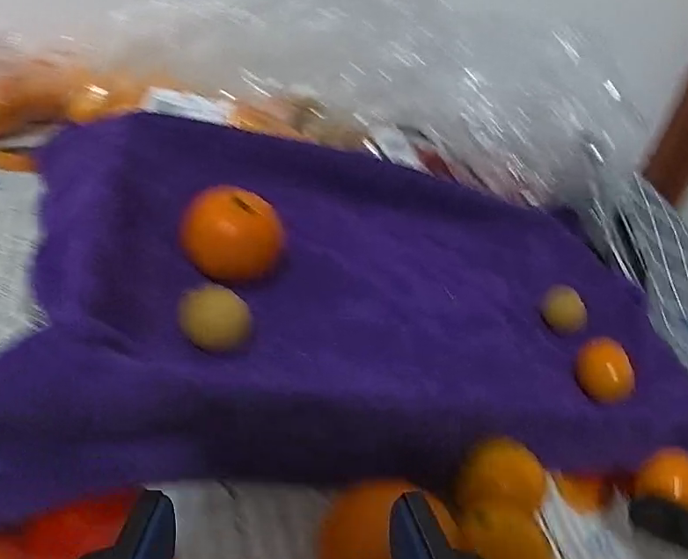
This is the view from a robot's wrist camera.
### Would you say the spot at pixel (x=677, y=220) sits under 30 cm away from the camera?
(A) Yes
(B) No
B

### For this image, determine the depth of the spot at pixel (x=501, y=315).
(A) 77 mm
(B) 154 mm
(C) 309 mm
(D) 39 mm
C

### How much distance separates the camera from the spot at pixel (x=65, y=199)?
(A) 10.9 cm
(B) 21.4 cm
B

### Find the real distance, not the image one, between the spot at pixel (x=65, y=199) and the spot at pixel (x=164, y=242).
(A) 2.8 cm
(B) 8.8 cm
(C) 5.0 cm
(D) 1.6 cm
C

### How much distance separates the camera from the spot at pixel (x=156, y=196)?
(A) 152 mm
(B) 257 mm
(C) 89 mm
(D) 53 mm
B

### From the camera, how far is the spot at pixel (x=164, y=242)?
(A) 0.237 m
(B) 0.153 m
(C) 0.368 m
A

